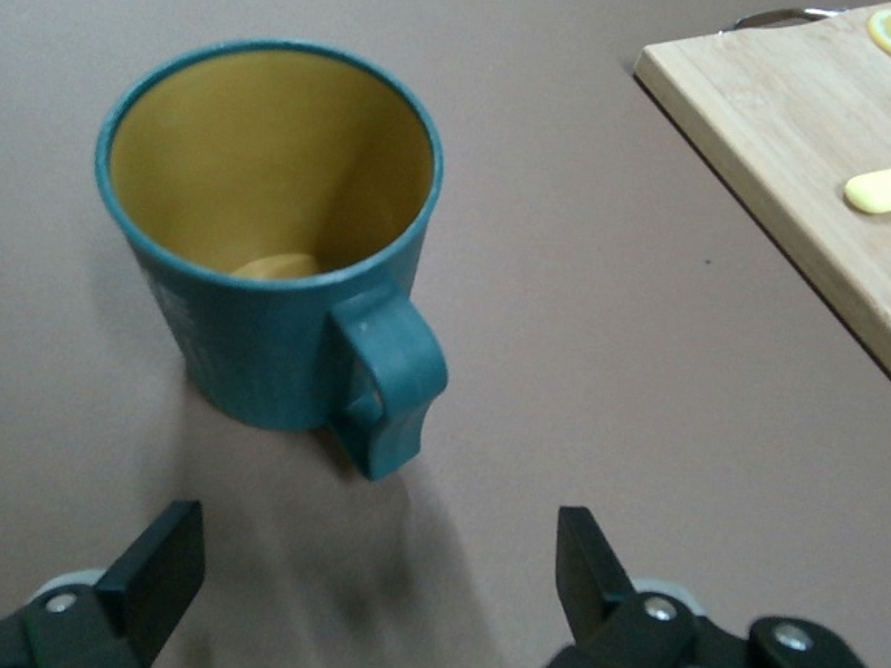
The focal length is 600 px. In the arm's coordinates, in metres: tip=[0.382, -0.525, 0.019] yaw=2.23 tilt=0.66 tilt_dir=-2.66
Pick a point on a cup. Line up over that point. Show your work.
Cup: at (267, 243)
Where the gripper would land: (374, 558)
Error right in the picture: about -0.045 m
Error up in the picture: about 0.112 m
Picture right, in the arm's axes = (cos(yaw), sin(yaw)) = (cos(2.23), sin(2.23)) = (-0.612, 0.790)
Picture up, in the arm's axes = (-sin(yaw), cos(yaw)) = (-0.790, -0.612)
Move = error right * picture right + error up * picture up = -0.045 * (-0.612, 0.790) + 0.112 * (-0.790, -0.612) = (-0.061, -0.104) m
Target = tip + move = (0.382, -0.525) + (-0.061, -0.104) = (0.321, -0.629) m
Distance to move = sqrt((-0.061)^2 + (-0.104)^2) = 0.121 m
Already lined up (within 0.02 m)? 0.121 >= 0.02, so no
